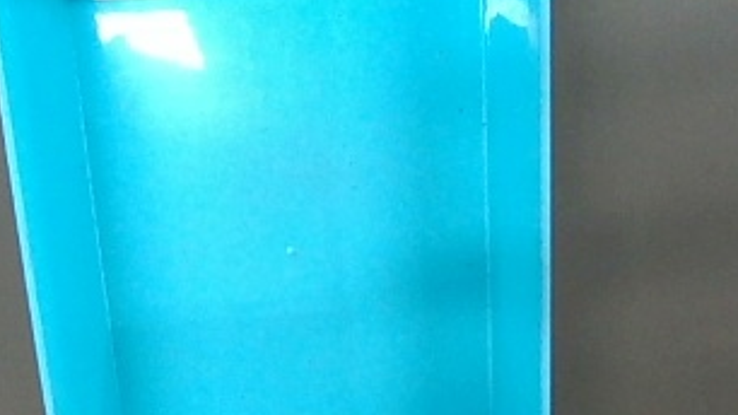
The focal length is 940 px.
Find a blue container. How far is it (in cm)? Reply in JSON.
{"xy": [302, 256], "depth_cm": 53.0}
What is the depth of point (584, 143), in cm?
51.9
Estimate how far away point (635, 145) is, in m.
0.52
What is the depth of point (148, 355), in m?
0.54
